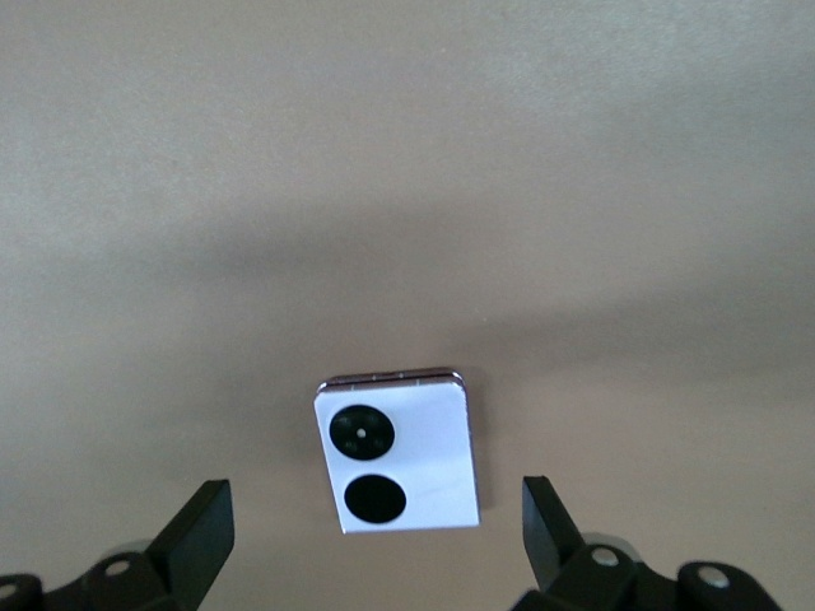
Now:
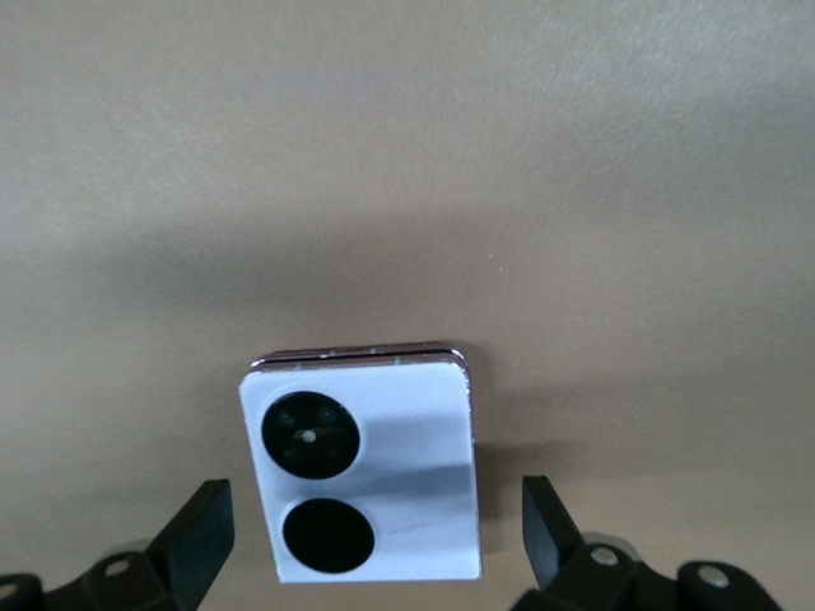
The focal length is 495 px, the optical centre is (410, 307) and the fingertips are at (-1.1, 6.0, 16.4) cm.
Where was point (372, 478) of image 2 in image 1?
[404, 460]
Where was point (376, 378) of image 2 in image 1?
[404, 395]
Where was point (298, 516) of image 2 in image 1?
[354, 486]
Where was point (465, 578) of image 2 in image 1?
[468, 525]
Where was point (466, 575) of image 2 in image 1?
[469, 524]
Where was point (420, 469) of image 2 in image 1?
[436, 453]
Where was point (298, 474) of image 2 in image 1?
[354, 458]
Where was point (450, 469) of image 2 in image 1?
[455, 453]
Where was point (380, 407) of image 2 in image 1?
[407, 414]
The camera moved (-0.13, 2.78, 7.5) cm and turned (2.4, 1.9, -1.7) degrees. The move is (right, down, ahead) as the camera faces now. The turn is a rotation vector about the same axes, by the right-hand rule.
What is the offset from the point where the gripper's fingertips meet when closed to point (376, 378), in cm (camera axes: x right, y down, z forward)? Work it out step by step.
Match in image 1: (404, 395)
Lens distortion: small
With the camera's turn undone = (404, 395) rotated by (-2.4, -1.9, 1.7) degrees = (385, 416)
Shift in y = 416 − 378 = 38 px
Pixels from centre = 416 − 307 = 109 px
Depth = (focal length × move down − pixels from centre × move ahead) / shift = (495 × 2.78 − 109 × 7.5) / 38 = (1376.1 − 817.5) / 38 = 558.6 / 38 = 14.7 cm
Right of the camera = (x − centre x) × depth / focal length = (376 − 410) × 14.7 / 495 = -1.0 cm
Down from the camera = (y − centre y) × depth / focal length = (378 − 307) × 14.7 / 495 = 2.1 cm
From the fingertips = (right, down, depth) − fingertips = (-1.0, 2.1, 14.7) − (-1.1, 6.0, 16.4) = (0.1, -3.9, -1.7) cm
Would the fingertips close on that exact spot? no
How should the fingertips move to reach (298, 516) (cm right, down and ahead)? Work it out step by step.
Match in image 1: (354, 486)
Lens distortion: small
With the camera's turn undone = (354, 486) rotated by (-2.4, -1.9, 1.7) degrees = (331, 509)
Shift in x = 331 − 298 = 33 px
Pixels from centre = 331 − 410 = -79 px
Depth = (focal length × move right − pixels from centre × move ahead) / shift = (495 × (-0.13) − (-79) × 7.5) / 33 = (-64.35 − (-592.5)) / 33 = 528.15 / 33 = 16.0 cm
Right of the camera = (x − centre x) × depth / focal length = (298 − 410) × 16.0 / 495 = -3.6 cm
Down from the camera = (y − centre y) × depth / focal length = (516 − 307) × 16.0 / 495 = 6.8 cm
From the fingertips = (right, down, depth) − fingertips = (-3.6, 6.8, 16.0) − (-1.1, 6.0, 16.4) = (-2.5, 0.8, -0.4) cm
Would the fingertips close on that exact spot? maybe
